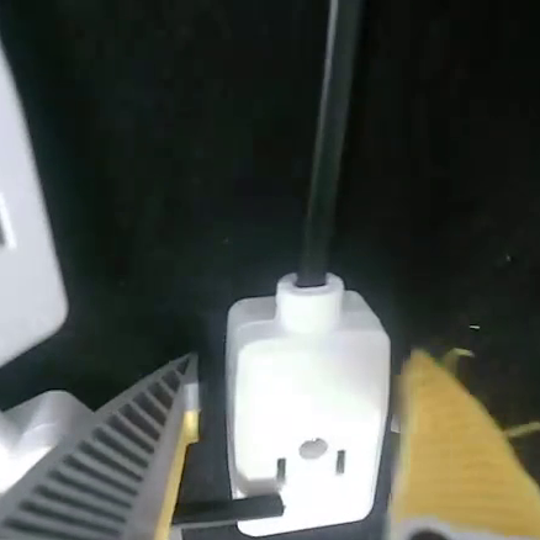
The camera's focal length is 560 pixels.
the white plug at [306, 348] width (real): 3 cm
